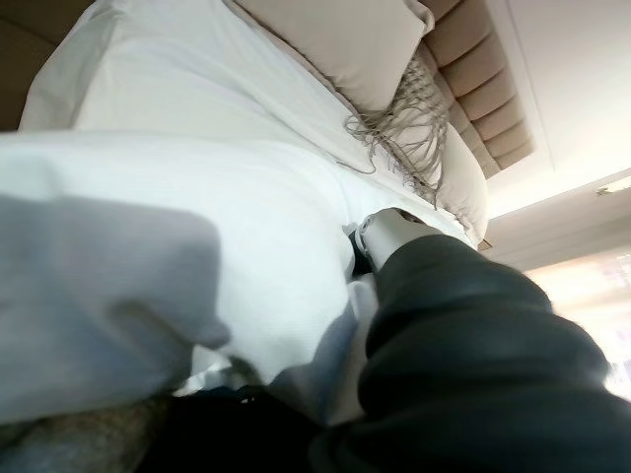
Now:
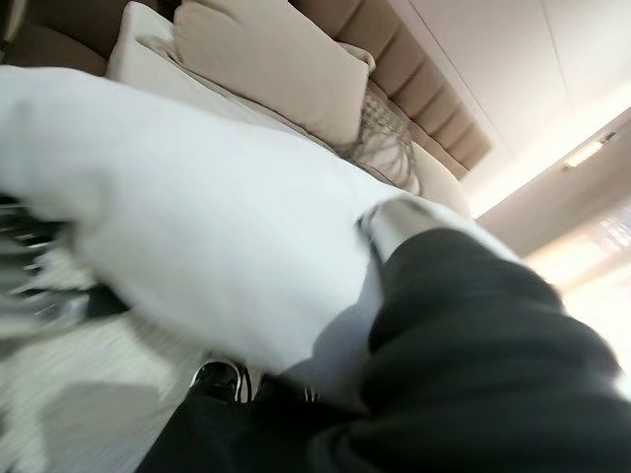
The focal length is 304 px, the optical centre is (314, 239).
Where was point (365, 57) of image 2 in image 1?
[424, 15]
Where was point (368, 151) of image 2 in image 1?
[396, 125]
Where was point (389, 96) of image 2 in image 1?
[440, 66]
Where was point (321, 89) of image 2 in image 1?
[363, 41]
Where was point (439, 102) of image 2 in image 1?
[492, 87]
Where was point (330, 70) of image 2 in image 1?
[379, 21]
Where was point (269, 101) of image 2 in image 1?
[300, 43]
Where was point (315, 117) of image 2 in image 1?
[348, 73]
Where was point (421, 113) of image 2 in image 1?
[469, 95]
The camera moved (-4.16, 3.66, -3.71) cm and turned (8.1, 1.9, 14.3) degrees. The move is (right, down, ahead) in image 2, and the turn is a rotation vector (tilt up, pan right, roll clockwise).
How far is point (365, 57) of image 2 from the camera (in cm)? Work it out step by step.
Same point in image 1: (424, 15)
Lens distortion: small
With the camera's turn undone = (424, 15) rotated by (-8.1, -1.9, -14.3) degrees = (356, 60)
Disparity in x = 356 - 365 = -9 px, too small to triangulate
Estimated depth ≈ 122.4 cm
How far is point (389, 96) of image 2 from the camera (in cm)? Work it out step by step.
Same point in image 1: (440, 66)
Lens distortion: small
With the camera's turn undone = (440, 66) rotated by (-8.1, -1.9, -14.3) degrees = (382, 98)
Disparity in x = 382 - 389 = -7 px, too small to triangulate
Estimated depth ≈ 144.9 cm
